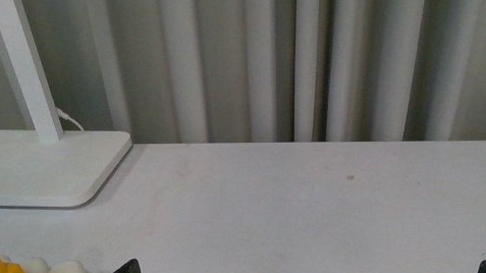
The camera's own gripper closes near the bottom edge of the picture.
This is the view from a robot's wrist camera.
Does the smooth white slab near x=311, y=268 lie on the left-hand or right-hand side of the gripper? Right.
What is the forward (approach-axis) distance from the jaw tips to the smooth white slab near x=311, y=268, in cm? Roughly 18.1 centimetres.
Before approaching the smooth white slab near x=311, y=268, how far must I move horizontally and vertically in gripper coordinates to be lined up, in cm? 2.8 centimetres right, 16.5 centimetres down.
